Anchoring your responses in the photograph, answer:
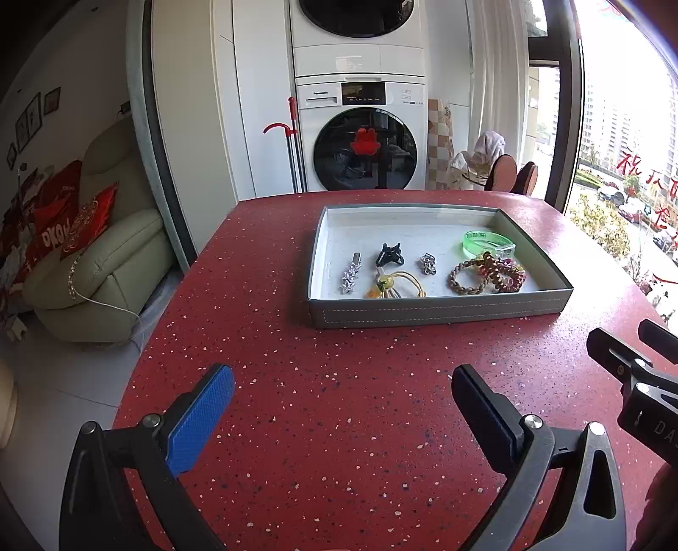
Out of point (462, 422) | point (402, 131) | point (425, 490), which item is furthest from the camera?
point (402, 131)

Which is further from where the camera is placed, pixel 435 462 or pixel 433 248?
pixel 433 248

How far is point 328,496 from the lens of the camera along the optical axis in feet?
0.420

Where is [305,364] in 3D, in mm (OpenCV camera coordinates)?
(-30, 62, 211)

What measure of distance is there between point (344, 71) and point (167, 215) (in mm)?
979

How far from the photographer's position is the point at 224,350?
0.742 ft

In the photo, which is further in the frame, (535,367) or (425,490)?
(535,367)

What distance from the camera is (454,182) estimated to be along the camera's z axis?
3.290 feet

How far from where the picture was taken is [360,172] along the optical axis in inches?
45.46

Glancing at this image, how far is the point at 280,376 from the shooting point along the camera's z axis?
0.203 metres

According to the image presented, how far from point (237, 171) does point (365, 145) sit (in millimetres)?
576

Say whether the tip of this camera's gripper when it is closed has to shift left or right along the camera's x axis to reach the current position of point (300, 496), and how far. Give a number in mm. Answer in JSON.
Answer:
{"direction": "left", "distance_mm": 27}

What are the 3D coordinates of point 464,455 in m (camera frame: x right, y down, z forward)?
(0.084, 0.114, 0.139)

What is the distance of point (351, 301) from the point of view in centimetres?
21.2

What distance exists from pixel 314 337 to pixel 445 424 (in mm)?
134

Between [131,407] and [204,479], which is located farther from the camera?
[131,407]

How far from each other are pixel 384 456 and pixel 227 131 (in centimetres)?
105.0

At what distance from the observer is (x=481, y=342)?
8.36 inches

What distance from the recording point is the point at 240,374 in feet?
0.673

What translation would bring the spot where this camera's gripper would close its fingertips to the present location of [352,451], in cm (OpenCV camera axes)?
(0.8, 7.4, 2.2)

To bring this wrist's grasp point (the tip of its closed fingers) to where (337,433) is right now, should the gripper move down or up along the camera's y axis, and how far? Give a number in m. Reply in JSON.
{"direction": "down", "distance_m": 0.066}

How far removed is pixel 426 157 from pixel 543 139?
0.811m

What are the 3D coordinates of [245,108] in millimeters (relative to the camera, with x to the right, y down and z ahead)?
(-439, -825, 924)

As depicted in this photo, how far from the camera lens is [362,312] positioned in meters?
0.220

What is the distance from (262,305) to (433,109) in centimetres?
129.1

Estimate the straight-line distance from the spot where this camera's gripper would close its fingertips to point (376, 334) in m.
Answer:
0.105

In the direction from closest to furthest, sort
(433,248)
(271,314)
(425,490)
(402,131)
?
(425,490)
(271,314)
(433,248)
(402,131)
